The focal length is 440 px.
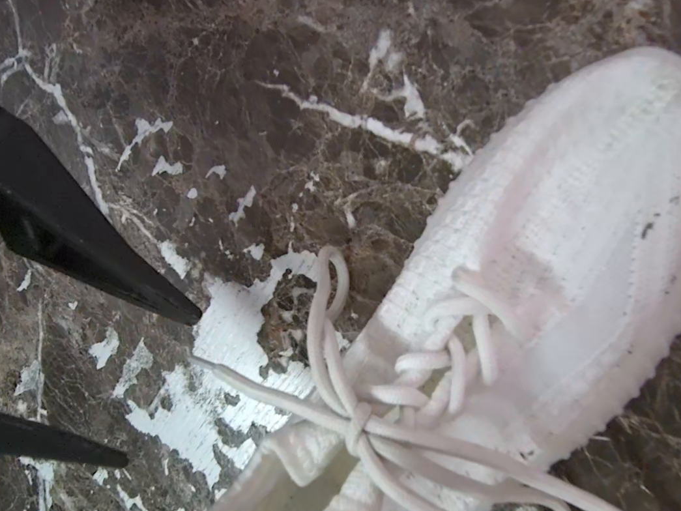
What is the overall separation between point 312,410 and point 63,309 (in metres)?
0.22

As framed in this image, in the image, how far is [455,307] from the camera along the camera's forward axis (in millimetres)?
133

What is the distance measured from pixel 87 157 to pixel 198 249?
4.04 inches

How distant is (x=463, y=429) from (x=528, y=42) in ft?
0.48

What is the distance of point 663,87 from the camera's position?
129 millimetres

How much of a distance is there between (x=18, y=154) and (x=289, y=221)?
4.12 inches

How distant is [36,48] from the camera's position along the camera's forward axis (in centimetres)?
32.3

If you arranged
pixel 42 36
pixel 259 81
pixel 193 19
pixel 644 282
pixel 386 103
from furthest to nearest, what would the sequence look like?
1. pixel 42 36
2. pixel 193 19
3. pixel 259 81
4. pixel 386 103
5. pixel 644 282

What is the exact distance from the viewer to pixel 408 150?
0.20 metres

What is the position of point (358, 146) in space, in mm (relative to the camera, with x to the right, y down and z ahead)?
(10, -46, 210)

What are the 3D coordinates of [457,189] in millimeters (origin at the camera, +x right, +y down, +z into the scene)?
(44, -22, 161)

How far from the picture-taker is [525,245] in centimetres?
14.2

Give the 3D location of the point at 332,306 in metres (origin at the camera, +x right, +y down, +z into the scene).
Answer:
(-0.002, 0.023, 0.203)

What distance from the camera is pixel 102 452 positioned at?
5.70 inches

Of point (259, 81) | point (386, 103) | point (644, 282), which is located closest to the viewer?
point (644, 282)

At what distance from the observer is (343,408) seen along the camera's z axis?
130 mm

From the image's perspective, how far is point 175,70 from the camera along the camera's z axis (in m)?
0.27

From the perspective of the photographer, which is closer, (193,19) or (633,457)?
(633,457)

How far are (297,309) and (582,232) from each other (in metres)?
0.13

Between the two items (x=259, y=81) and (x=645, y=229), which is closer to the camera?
(x=645, y=229)

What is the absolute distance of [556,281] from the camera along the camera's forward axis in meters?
0.14

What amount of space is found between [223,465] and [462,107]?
0.20 metres

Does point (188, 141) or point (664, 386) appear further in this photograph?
point (188, 141)
